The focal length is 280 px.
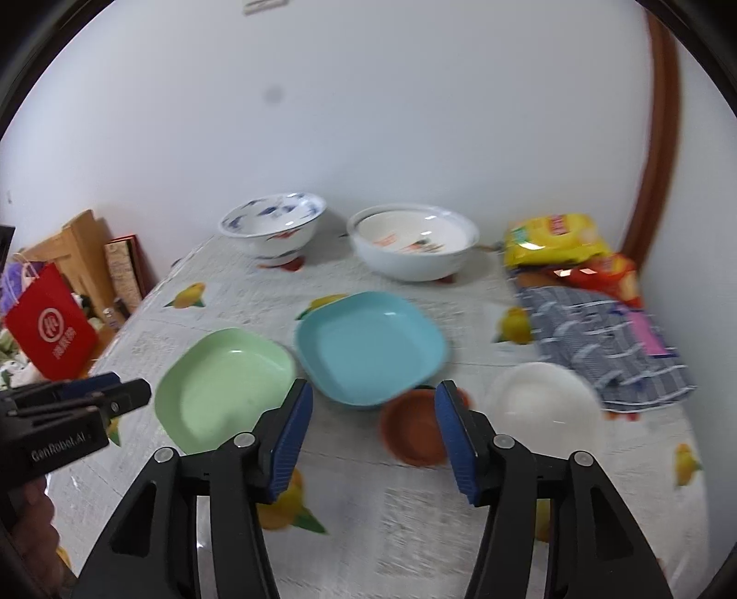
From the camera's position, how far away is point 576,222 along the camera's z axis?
14.29 inches

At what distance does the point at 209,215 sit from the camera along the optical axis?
0.537 metres

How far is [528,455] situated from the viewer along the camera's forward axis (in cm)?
6.7

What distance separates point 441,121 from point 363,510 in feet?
1.778

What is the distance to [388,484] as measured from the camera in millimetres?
204

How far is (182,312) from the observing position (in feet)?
1.161

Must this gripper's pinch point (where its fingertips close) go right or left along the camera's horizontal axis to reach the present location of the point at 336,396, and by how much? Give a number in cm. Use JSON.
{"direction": "left", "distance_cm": 3.6}

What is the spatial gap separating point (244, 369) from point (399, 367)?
0.165 meters

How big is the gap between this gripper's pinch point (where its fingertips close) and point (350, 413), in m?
0.140

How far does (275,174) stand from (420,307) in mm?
380

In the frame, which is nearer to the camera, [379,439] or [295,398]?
[295,398]

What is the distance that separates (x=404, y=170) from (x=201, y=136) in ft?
1.414

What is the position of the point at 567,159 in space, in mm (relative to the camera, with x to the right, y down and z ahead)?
(368, -296, 390)

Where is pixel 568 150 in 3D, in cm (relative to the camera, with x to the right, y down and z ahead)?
(36.8, -31.0, 37.9)

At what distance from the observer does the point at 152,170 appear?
461mm

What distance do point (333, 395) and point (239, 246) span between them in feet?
0.916

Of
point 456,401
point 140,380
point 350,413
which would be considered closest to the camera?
point 456,401

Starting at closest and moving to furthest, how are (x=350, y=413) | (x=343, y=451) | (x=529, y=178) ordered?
(x=343, y=451), (x=350, y=413), (x=529, y=178)

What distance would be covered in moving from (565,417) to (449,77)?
51.3cm

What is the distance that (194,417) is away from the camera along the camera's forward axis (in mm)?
231

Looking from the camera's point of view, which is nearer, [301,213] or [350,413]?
[350,413]

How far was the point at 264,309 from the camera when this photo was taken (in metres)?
0.359

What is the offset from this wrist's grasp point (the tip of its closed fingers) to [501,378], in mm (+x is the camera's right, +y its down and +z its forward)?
(103, 16, 83)

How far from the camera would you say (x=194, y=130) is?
1.354ft

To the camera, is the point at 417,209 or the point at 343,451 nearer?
the point at 343,451

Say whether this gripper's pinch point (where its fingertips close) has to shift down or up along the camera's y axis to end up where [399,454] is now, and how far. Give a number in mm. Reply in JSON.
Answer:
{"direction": "down", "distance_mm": 72}

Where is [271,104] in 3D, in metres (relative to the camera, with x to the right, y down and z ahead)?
(-0.187, -0.384, 0.390)
